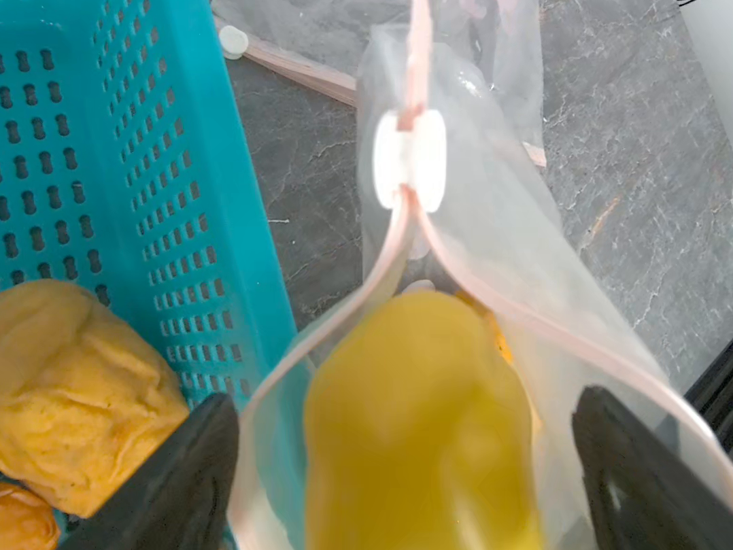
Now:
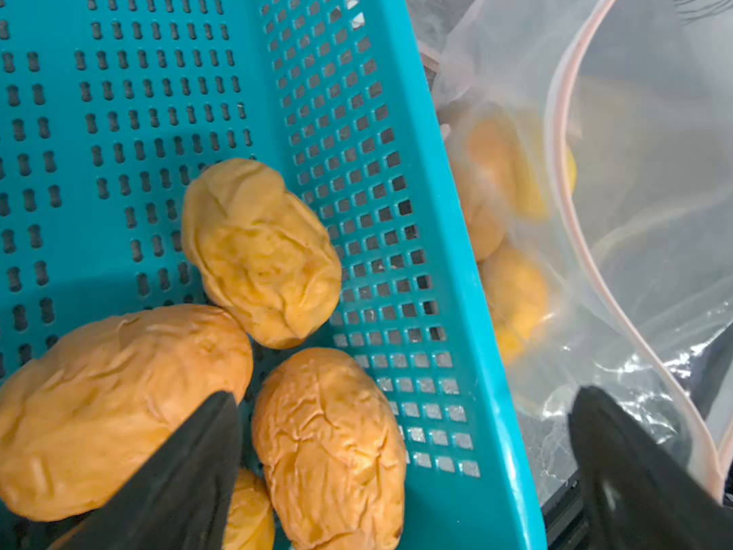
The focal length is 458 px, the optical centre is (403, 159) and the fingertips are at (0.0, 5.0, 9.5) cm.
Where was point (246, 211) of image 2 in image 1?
[5, 378]
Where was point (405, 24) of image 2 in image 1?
[217, 100]
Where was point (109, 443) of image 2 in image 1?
out of view
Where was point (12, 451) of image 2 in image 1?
out of view
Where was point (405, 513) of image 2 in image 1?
out of view
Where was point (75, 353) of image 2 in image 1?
out of view
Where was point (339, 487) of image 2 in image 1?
out of view
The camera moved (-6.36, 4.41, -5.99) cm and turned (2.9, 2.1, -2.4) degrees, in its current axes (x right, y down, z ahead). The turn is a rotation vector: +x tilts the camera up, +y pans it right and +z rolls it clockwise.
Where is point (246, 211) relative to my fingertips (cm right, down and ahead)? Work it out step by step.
Match in image 1: (5, 378)
Lens distortion: small
With the camera's turn undone = (5, 378) rotated by (-2.9, -2.1, 2.4) degrees = (-46, 397)
Parallax in x = -46 - 246 = -292 px
Pixels from centre = -46 - 403 = -449 px
Depth = (focal length · move right - pixels from centre · move ahead) / parallax = (458 · (-6.36) - (-449) · (-5.99)) / (-292) = (-2912.88 - 2689.51) / (-292) = -5602.39 / (-292) = 19.2 cm
Right of the camera ≈ -6.6 cm
Down from the camera ≈ 2.0 cm
Offset = (right, down, depth) - fingertips = (-6.6, 2.0, 19.2) - (0.0, 5.0, 9.5) = (-6.6, -3.0, 9.7) cm
Would the fingertips close on that exact spot? no
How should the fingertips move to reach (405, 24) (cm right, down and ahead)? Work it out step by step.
Match in image 1: (217, 100)
Lens distortion: small
With the camera's turn undone = (217, 100) rotated by (-2.9, -2.1, 2.4) degrees = (200, 115)
Parallax in x = 200 - 405 = -205 px
Pixels from centre = 200 - 403 = -203 px
Depth = (focal length · move right - pixels from centre · move ahead) / parallax = (458 · (-6.36) - (-203) · (-5.99)) / (-205) = (-2912.88 - 1215.97) / (-205) = -4128.85 / (-205) = 20.1 cm
Right of the camera ≈ 0.1 cm
Down from the camera ≈ -5.5 cm
Offset = (right, down, depth) - fingertips = (0.1, -5.5, 20.1) - (0.0, 5.0, 9.5) = (0.1, -10.5, 10.6) cm
Would the fingertips close on that exact spot? no
